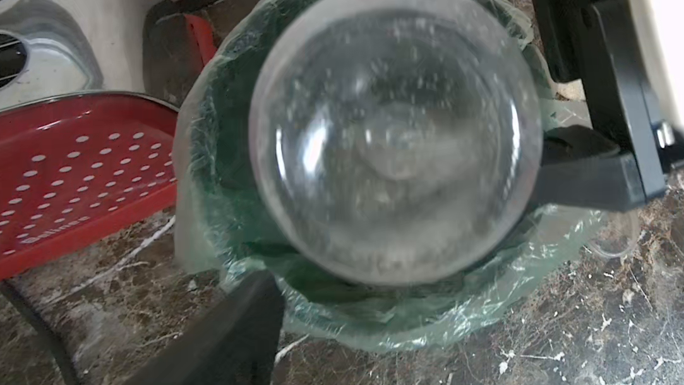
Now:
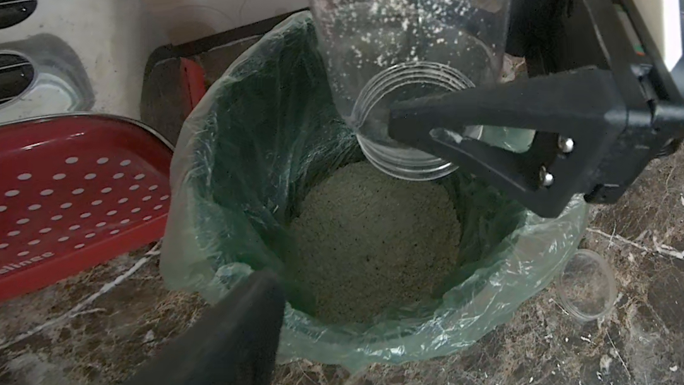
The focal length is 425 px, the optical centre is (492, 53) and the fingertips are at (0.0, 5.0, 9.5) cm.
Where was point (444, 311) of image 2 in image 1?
[466, 298]
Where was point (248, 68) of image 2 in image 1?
[242, 44]
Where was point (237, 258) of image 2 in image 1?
[250, 249]
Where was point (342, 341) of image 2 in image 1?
[362, 333]
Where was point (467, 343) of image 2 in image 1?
[490, 325]
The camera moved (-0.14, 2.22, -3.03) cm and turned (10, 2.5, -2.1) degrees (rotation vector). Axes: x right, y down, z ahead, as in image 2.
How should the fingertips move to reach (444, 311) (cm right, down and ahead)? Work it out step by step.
Same point in image 1: (466, 298)
Lens distortion: small
Without the rotation = (466, 298) rotated by (-10, -2.5, 2.1) degrees = (431, 409)
Shift in y = 409 - 311 = 98 px
Pixels from centre = 409 - 53 = 356 px
Depth = (focal length · move down - pixels from centre · move ahead) / shift = (425 · 2.22 - 356 · (-3.03)) / 98 = (943.5 - (-1078.68)) / 98 = 2022.18 / 98 = 20.6 cm
Right of the camera ≈ -2.3 cm
Down from the camera ≈ 11.7 cm
Offset = (right, down, depth) - fingertips = (-2.3, 11.7, 20.6) - (0.0, 5.0, 9.5) = (-2.3, 6.7, 11.1) cm
Is that point where the fingertips would close? no
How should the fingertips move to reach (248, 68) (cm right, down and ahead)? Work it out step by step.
Same point in image 1: (242, 44)
Lens distortion: small
Without the rotation = (242, 44) rotated by (-10, -2.5, 2.1) degrees = (213, 110)
Shift in y = 110 - 68 = 42 px
Pixels from centre = 110 - 53 = 57 px
Depth = (focal length · move down - pixels from centre · move ahead) / shift = (425 · 2.22 - 57 · (-3.03)) / 42 = (943.5 - (-172.71)) / 42 = 1116.21 / 42 = 26.6 cm
Right of the camera = (x - centre x) · depth / focal length = (248 - 492) · 26.6 / 425 = -15.3 cm
Down from the camera = (y - centre y) · depth / focal length = (68 - 53) · 26.6 / 425 = 0.9 cm
Offset = (right, down, depth) - fingertips = (-15.3, 0.9, 26.6) - (0.0, 5.0, 9.5) = (-15.3, -4.1, 17.1) cm
Is that point where the fingertips would close? no
